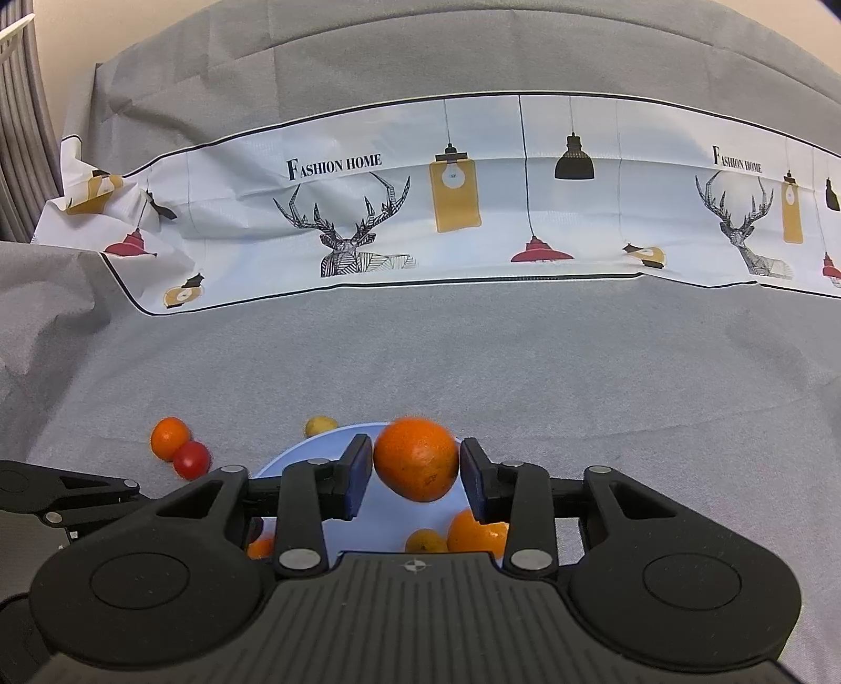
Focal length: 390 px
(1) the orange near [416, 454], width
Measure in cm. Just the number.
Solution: 3.1
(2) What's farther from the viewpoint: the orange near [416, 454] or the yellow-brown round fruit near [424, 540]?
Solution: yellow-brown round fruit
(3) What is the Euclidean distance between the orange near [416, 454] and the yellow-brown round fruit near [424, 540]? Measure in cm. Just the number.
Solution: 11.7
